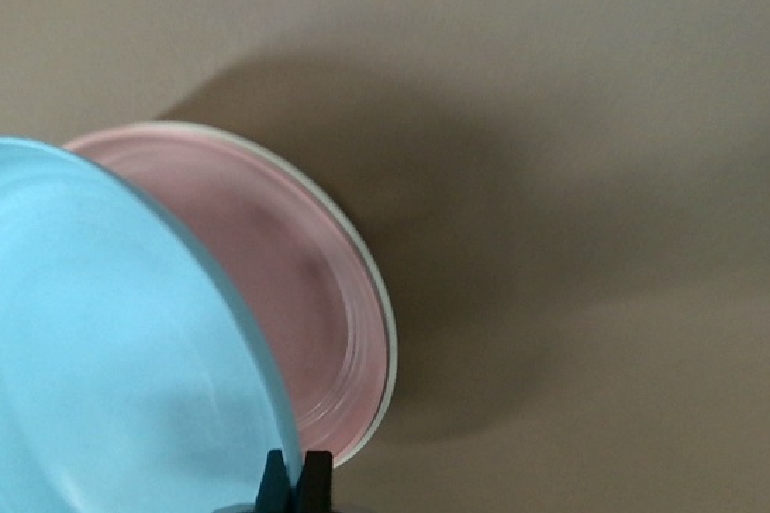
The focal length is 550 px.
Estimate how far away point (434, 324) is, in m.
0.248
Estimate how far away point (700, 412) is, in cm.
22.7
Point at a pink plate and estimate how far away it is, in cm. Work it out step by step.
Position in the image: (307, 305)
Opposite edges: (158, 121), (385, 409)
Span in pixels = sqrt((385 - 158)**2 + (409 - 121)**2) = 367 px
Real span ~ 15.8 cm
Depth = focal length * real span / span in pixels = 550 * 15.8 / 367 = 23.7 cm
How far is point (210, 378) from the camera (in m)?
0.174
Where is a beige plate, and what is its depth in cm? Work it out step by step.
Position in the image: (369, 292)
Opposite edges: (160, 123), (385, 409)
Span in pixels = sqrt((385 - 160)**2 + (409 - 123)**2) = 364 px
Real span ~ 15.6 cm
Depth = focal length * real span / span in pixels = 550 * 15.6 / 364 = 23.6 cm
